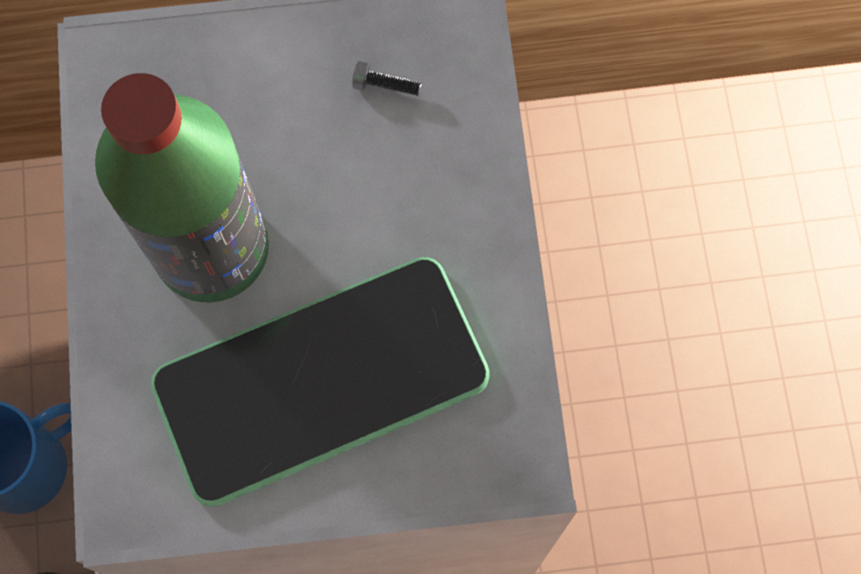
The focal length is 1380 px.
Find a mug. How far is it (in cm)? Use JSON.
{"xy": [42, 461], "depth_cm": 120.8}
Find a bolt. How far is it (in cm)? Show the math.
Pixel: (382, 81)
Edge pixels: (353, 73), (421, 90)
Size in pixels = √((421 − 353)² + (90 − 73)²) = 70 px
True size ≈ 3.7 cm
Depth = focal length × true size / size in pixels = 1380 × 3.7 / 70 = 72.9 cm
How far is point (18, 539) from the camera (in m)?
1.266
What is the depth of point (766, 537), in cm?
125.9
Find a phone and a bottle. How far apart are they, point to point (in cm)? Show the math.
Phone: pixel (318, 381), depth ≈ 69.1 cm
Bottle: pixel (180, 189), depth ≈ 58.3 cm
Difference in the image plane ≈ 10.1 cm
Depth difference = 69.1 − 58.3 = 10.8 cm
Distance = √(difference in the image plane² + depth difference²) = √(10.1² + 10.8²) = 14.8 cm
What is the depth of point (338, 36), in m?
0.755
